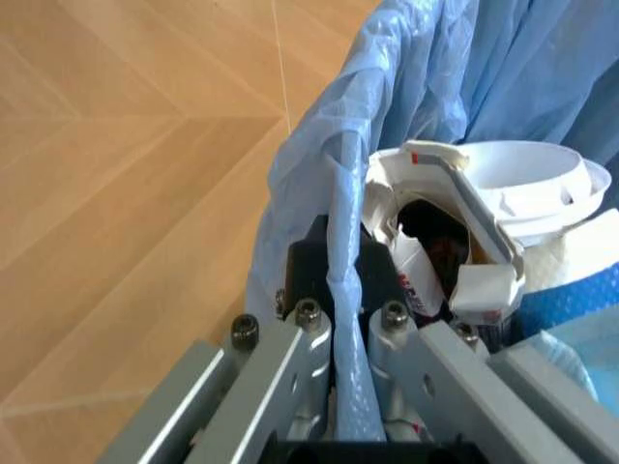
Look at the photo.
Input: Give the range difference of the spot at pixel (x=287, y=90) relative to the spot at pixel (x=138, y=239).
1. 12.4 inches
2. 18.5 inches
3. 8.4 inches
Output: 3
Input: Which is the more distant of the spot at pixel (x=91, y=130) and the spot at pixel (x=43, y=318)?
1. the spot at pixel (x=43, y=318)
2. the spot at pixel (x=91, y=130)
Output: 2
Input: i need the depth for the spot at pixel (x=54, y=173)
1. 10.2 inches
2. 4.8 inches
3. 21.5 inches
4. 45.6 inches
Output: 3
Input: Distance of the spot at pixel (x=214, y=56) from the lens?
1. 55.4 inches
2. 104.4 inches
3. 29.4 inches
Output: 3
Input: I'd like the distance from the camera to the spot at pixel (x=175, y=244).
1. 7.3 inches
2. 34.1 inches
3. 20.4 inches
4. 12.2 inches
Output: 3
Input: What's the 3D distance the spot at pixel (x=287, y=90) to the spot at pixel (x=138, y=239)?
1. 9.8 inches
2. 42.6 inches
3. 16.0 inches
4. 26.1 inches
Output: 3
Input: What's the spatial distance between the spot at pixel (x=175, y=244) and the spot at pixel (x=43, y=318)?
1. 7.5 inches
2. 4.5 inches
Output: 1
